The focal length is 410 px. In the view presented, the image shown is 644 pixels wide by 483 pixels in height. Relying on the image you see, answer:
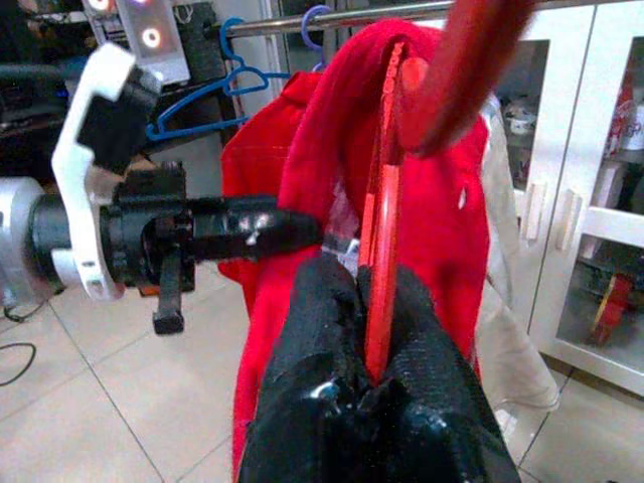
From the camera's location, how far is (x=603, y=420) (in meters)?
0.904

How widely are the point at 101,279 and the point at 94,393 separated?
1.097 m

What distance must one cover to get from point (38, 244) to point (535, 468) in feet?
3.247

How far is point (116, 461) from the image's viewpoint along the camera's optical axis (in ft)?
3.007

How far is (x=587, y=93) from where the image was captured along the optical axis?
0.686m

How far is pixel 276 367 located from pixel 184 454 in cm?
101.6

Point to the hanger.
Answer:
(380, 281)

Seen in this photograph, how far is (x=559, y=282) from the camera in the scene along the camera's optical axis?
0.834 metres

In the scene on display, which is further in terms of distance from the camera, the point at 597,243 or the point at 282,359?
the point at 597,243

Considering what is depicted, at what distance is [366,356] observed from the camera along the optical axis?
0.205ft

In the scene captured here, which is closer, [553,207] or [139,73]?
[139,73]

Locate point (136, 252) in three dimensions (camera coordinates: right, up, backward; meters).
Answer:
(-0.091, -0.007, -0.195)

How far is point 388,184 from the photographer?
0.069 metres

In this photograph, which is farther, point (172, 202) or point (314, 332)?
point (172, 202)

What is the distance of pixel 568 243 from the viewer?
2.598 feet

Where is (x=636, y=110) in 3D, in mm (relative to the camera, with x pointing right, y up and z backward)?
(536, 218, -689)

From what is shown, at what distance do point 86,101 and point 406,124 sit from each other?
15.0cm

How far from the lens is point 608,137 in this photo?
69.7 cm
